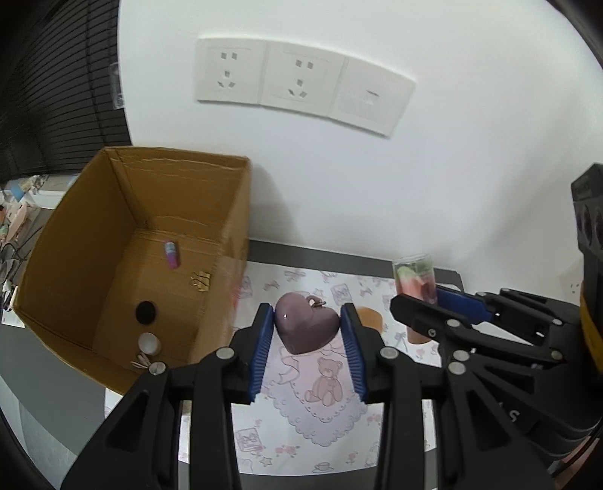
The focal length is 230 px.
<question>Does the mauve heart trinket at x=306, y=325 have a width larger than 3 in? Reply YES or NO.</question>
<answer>NO.</answer>
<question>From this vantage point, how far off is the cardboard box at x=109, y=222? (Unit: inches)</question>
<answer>Somewhere near 11.5 in.</answer>
